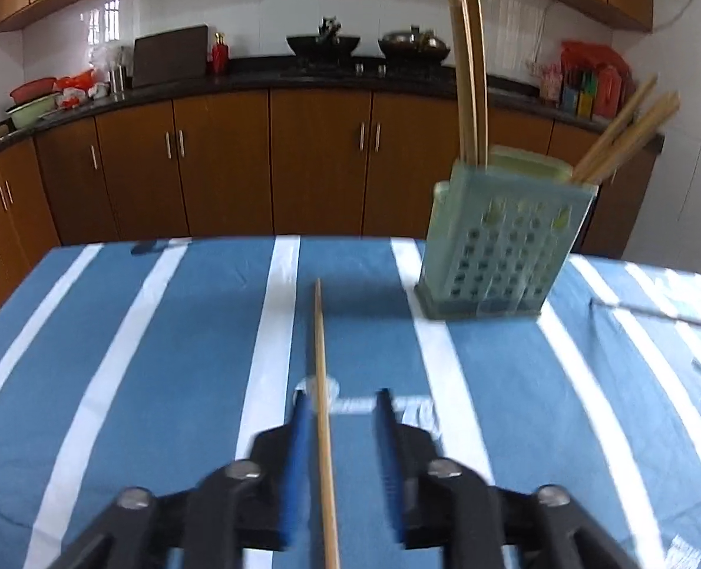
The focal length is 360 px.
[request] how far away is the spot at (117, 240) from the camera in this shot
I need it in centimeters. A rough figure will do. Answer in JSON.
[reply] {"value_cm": 144}
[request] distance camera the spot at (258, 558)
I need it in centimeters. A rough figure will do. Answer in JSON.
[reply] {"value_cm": 14}
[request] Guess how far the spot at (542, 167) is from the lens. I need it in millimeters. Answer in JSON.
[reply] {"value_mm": 283}
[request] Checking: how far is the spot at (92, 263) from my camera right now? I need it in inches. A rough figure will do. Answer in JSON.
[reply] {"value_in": 14}
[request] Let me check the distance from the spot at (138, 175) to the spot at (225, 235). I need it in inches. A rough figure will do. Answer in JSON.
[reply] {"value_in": 19}
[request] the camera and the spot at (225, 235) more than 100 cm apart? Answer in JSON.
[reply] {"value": true}
